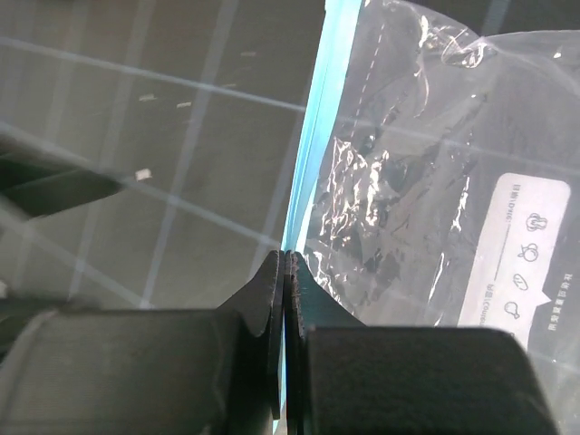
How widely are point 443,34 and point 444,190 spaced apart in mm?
104

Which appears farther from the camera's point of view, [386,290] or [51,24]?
[51,24]

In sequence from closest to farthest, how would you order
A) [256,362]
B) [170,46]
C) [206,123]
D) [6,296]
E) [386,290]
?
[256,362] → [6,296] → [386,290] → [206,123] → [170,46]

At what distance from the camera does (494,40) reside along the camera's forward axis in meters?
0.224

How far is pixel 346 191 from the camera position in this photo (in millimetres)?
253

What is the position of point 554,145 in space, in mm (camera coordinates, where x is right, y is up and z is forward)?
(157, 43, 209)

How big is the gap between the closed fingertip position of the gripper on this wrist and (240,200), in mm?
164

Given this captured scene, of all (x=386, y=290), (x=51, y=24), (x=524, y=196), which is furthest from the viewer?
(x=51, y=24)

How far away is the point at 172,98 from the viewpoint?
1.119ft

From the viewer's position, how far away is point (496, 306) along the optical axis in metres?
0.219

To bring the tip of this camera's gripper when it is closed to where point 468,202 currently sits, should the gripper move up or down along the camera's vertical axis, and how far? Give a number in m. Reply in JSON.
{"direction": "up", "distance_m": 0.027}

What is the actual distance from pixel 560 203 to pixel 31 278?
0.535m

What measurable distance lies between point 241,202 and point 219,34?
6.10 inches

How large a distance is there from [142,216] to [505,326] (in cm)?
31.9

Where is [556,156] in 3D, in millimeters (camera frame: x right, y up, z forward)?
(158, 36, 209)

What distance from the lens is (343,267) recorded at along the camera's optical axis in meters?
0.254

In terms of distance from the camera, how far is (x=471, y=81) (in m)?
0.226

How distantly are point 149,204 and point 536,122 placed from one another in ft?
1.057

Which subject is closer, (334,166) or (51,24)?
(334,166)

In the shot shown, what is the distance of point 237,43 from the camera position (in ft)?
1.020

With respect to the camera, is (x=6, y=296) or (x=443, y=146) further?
(x=443, y=146)

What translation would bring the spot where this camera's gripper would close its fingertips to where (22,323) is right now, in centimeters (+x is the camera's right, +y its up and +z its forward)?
(-12.2, -3.1, 1.3)

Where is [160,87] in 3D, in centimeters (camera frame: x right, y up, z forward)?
(-12.9, 12.8, 34.8)

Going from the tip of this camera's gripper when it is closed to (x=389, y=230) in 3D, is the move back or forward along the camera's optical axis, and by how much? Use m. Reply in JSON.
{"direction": "forward", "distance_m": 0.094}

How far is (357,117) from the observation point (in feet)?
0.822

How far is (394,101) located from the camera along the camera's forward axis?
0.797 ft

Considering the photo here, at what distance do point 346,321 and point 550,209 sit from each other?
7.56 inches
